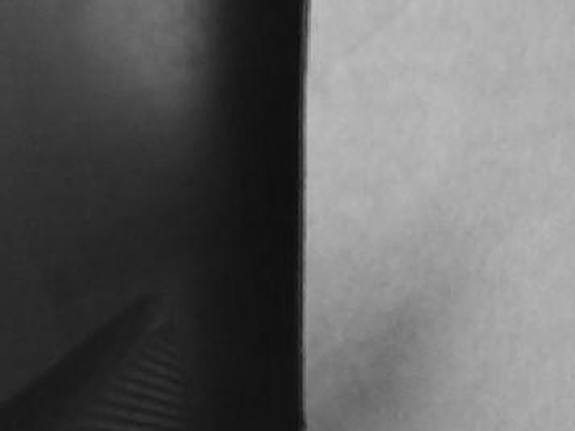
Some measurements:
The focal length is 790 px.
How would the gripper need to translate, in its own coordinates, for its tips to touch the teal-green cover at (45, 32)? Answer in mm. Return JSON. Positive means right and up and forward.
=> {"right_mm": -65, "up_mm": 38, "forward_mm": 44}
